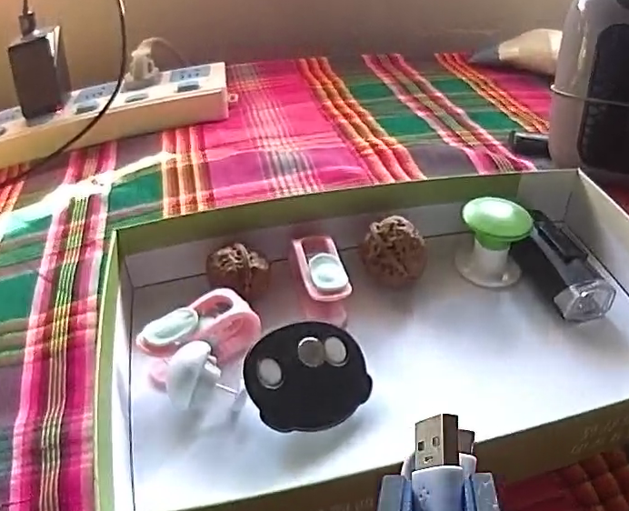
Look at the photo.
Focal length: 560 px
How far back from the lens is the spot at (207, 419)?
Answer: about 20.1 centimetres
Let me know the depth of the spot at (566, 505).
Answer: about 16.3 centimetres
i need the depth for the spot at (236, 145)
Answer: about 38.5 centimetres
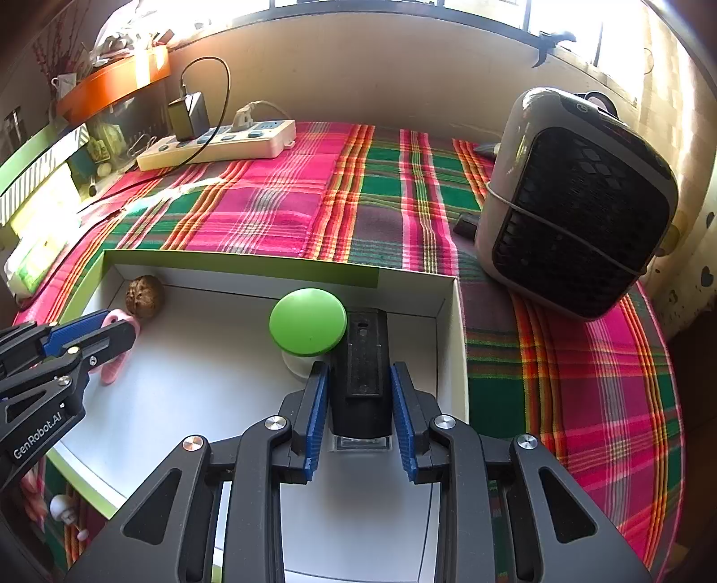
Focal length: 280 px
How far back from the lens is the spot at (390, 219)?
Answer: about 20.3 centimetres
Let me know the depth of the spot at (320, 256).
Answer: about 18.1 centimetres
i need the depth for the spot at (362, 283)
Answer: about 13.4 centimetres
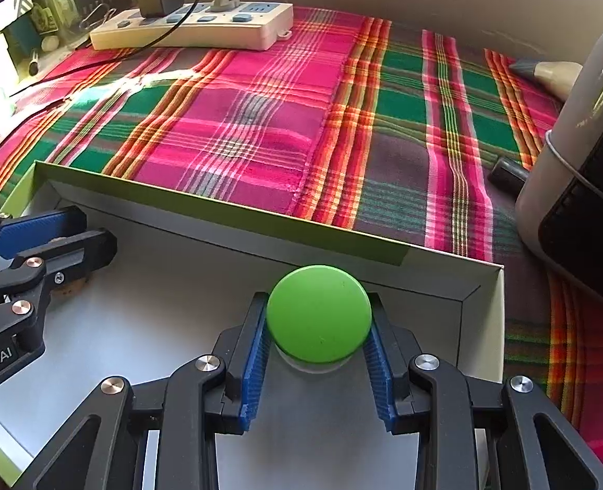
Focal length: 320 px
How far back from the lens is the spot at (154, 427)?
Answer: about 6.8 centimetres
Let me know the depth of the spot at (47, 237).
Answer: about 12.5 centimetres
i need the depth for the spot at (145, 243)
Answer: about 14.7 centimetres
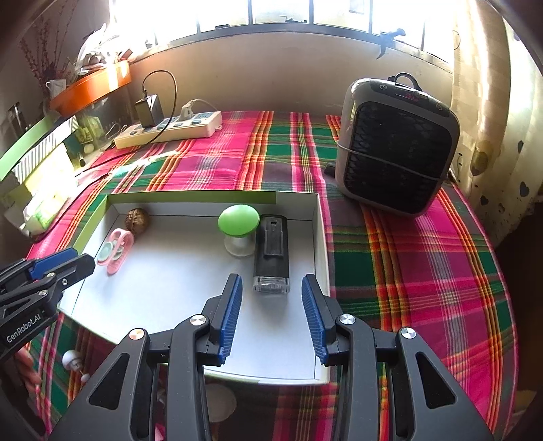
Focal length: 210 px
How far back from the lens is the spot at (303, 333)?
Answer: about 13.3 centimetres
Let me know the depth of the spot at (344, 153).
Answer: about 18.2 centimetres
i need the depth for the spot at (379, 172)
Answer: about 17.3 centimetres
